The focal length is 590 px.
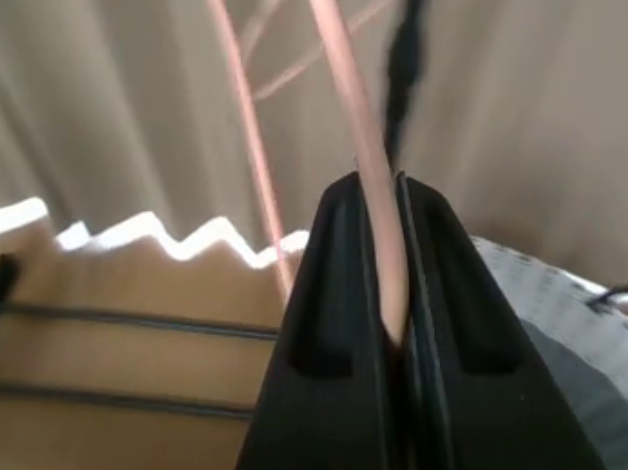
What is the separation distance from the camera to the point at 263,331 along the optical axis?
3.691 ft

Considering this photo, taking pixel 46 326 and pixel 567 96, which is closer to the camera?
pixel 567 96

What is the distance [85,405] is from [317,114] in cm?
65.0

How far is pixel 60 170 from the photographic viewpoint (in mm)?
1089

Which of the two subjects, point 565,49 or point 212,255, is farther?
point 212,255

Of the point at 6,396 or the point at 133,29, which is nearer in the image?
the point at 133,29

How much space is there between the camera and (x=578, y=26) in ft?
2.597

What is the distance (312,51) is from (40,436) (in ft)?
2.595

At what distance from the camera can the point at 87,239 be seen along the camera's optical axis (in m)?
1.210

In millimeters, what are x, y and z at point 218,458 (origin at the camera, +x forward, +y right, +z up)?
(1020, -163, -379)

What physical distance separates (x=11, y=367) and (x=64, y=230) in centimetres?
28.3

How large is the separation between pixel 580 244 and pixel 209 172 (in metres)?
0.787

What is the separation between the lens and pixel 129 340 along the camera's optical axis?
3.656 feet

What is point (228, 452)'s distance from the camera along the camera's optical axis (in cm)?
102.5

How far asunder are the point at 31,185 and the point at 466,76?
0.806 m

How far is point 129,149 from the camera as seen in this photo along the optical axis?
103.7cm

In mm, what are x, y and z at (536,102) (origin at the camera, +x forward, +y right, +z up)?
(913, 351, 211)

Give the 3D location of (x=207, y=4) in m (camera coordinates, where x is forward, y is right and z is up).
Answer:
(0.777, -0.141, 0.306)

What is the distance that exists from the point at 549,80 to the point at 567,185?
278 millimetres

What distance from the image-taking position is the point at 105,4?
78.5 centimetres

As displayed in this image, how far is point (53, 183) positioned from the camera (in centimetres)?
112.3
